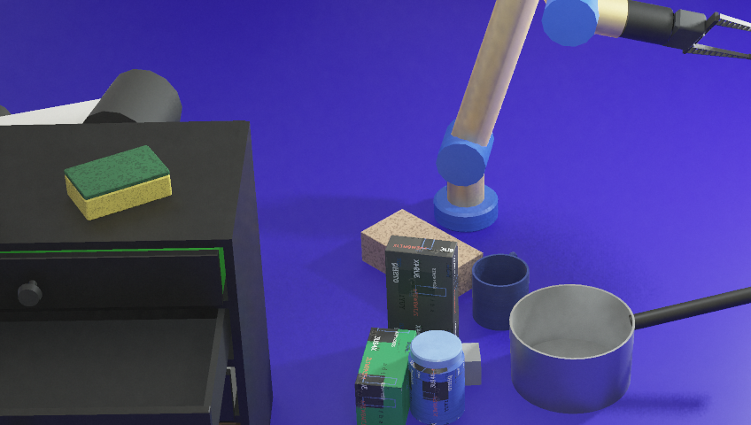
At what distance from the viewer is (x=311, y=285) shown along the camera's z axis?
2831 mm

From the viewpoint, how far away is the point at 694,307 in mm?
2574

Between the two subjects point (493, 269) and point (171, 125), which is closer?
point (171, 125)

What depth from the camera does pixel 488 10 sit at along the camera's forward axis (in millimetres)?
3547

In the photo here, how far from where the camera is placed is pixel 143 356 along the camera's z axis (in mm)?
2256

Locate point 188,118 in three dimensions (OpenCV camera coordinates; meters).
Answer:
(-0.321, -0.162, 3.255)

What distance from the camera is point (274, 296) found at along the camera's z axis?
2.812 metres

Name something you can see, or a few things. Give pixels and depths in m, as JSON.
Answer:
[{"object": "jar", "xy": [437, 377], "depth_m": 2.498}, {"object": "sponge", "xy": [118, 182], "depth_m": 2.197}]

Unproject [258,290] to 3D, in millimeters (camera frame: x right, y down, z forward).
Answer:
(-151, 101, 2437)

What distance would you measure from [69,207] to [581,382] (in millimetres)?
740

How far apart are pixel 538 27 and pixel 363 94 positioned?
0.393 m

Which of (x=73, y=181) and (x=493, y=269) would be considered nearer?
(x=73, y=181)

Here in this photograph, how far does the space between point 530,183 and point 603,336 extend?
0.440m

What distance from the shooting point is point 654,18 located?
8.650 feet

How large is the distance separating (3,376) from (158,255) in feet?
0.823

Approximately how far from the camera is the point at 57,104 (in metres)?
3.312

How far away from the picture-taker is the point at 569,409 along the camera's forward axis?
255.8cm

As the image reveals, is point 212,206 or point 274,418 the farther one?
point 274,418
